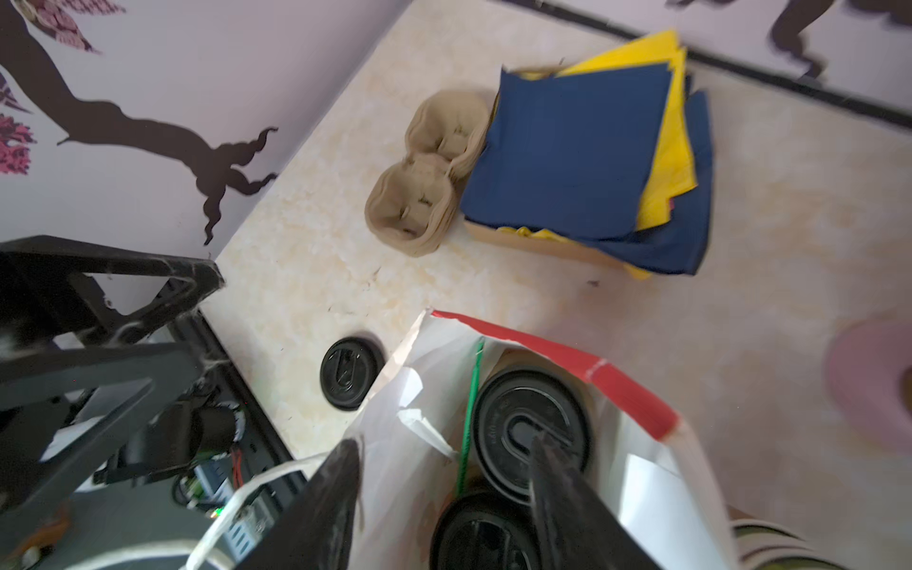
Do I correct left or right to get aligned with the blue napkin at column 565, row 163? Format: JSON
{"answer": "right"}
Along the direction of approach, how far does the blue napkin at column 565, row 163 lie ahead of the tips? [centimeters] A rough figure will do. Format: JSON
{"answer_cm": 33}
